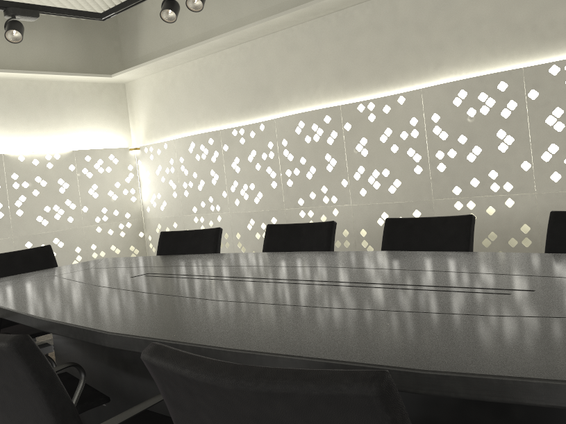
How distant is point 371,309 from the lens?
4.74 feet

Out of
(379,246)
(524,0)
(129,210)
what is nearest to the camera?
(524,0)

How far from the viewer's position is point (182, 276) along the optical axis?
2336mm

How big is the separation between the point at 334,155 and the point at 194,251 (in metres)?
1.21

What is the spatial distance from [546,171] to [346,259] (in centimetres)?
143

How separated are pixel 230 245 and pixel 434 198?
185 cm

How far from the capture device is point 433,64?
3558 millimetres

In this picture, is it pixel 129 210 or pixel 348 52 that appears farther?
pixel 129 210

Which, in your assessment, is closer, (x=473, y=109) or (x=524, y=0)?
(x=524, y=0)

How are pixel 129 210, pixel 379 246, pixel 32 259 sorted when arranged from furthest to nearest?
pixel 129 210 > pixel 379 246 > pixel 32 259

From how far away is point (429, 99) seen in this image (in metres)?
3.52

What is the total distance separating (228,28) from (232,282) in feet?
10.2

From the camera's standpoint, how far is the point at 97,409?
2326 millimetres

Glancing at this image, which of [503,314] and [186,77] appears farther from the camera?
[186,77]

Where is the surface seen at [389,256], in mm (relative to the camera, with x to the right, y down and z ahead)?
(386, 161, 2244)

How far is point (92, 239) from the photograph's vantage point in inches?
207

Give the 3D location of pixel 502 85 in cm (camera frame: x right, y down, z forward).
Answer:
(118, -68, 329)

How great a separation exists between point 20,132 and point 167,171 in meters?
1.23

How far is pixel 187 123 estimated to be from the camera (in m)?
5.16

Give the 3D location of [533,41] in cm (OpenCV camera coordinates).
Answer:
(130, -88, 315)

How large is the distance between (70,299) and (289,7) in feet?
9.39

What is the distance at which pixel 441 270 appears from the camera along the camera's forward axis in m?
1.83

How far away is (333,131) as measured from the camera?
158 inches
